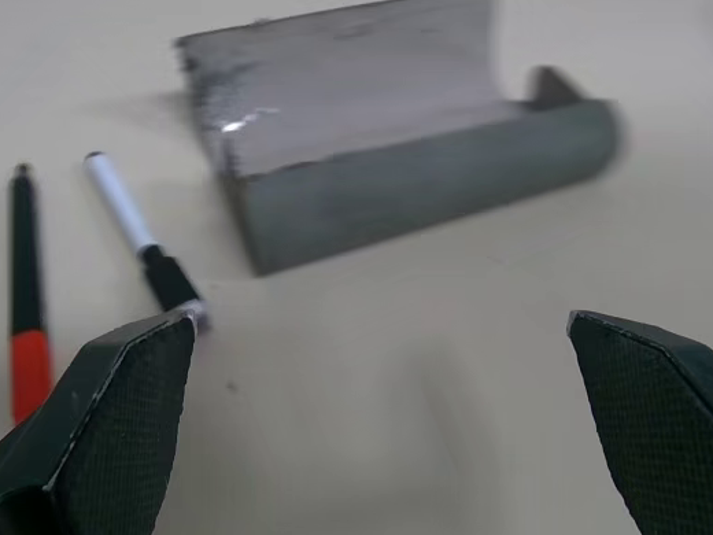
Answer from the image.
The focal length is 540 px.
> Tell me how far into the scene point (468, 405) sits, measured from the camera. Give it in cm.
Looks like 15.5 cm.
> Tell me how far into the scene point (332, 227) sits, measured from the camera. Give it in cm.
Looks like 18.8 cm.
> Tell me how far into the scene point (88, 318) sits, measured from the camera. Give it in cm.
Looks like 17.6 cm.
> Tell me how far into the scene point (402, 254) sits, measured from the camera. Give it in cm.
Looks like 20.3 cm.
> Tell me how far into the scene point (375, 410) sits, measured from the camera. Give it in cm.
Looks like 15.5 cm.
